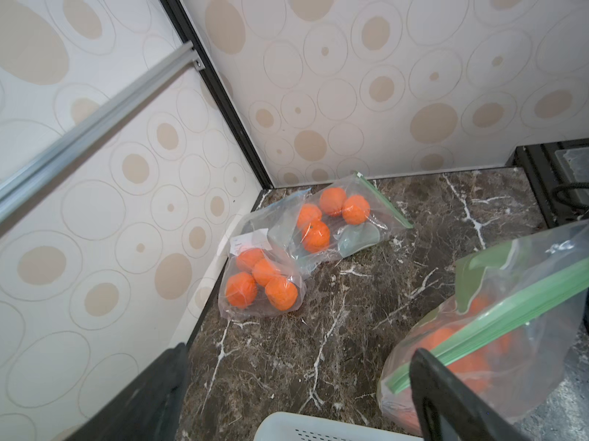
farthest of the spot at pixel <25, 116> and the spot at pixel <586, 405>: spot at pixel <25, 116>
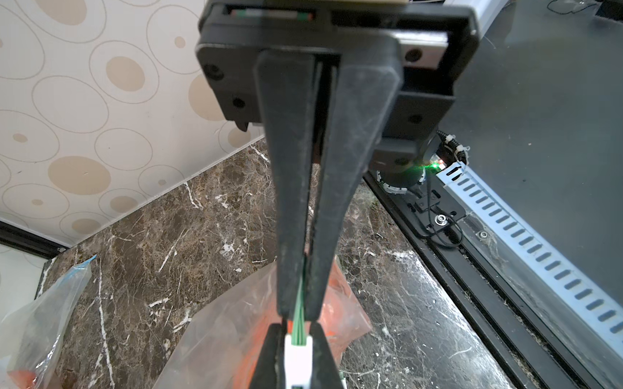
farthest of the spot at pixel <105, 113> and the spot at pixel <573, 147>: spot at pixel <105, 113>
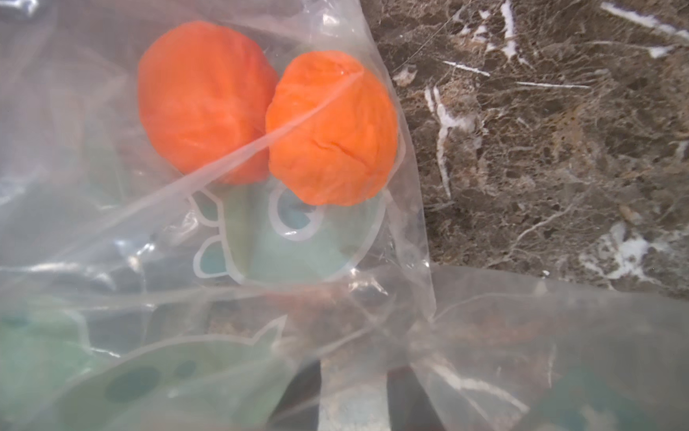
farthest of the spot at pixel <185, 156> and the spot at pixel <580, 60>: spot at pixel <580, 60>
